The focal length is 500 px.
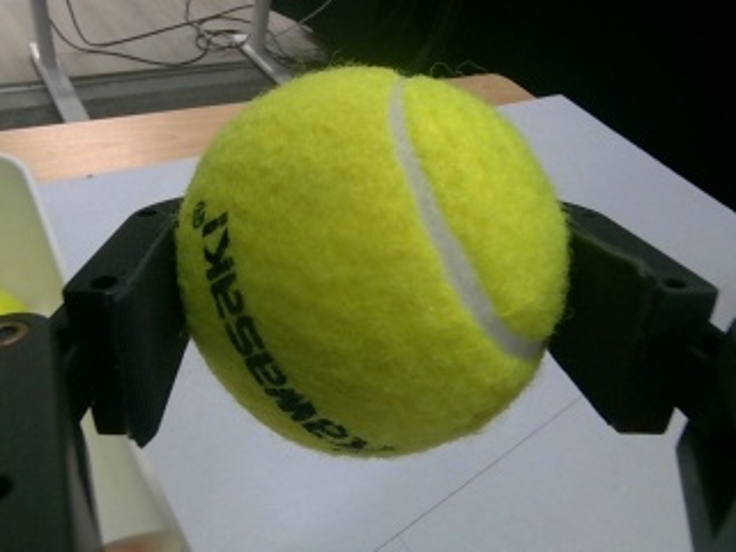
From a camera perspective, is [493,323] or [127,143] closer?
[493,323]

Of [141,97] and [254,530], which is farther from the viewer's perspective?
[141,97]

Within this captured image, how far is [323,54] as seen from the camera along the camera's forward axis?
219.4cm

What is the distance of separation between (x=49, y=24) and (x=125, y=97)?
0.958ft

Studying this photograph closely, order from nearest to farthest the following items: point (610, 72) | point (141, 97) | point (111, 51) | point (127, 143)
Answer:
point (127, 143) → point (610, 72) → point (141, 97) → point (111, 51)

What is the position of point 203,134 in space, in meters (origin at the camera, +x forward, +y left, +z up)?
(0.449, 0.152, 0.130)

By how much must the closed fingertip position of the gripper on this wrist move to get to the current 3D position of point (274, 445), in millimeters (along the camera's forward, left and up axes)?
(137, 43, -89)

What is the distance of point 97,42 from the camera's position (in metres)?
1.785

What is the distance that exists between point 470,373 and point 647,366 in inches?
1.46

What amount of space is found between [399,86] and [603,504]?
0.951ft

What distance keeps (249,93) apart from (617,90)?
1.241m

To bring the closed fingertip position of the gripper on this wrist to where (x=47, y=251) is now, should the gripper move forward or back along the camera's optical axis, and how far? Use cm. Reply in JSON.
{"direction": "forward", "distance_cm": 7.8}

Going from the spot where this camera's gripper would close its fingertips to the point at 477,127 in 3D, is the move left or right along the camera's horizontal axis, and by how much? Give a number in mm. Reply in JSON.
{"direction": "right", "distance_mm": 18}

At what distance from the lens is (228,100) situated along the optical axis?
177.0 cm

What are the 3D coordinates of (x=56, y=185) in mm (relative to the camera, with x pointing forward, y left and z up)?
(325, 214, 62)

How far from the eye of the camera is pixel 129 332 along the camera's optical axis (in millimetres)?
71

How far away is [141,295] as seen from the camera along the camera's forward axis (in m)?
0.074

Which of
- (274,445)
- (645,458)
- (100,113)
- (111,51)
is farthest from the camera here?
(111,51)

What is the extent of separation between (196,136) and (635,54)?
1032 millimetres

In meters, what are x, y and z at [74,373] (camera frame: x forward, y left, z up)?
(0.070, 0.043, -0.014)

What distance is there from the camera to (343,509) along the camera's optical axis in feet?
0.765

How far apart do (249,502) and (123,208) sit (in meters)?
0.216

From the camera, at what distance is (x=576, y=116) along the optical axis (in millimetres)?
654

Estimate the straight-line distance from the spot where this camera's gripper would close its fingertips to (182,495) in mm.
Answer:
168

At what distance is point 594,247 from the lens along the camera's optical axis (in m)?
0.089

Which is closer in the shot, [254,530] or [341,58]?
[254,530]

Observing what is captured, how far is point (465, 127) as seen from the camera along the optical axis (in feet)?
0.208
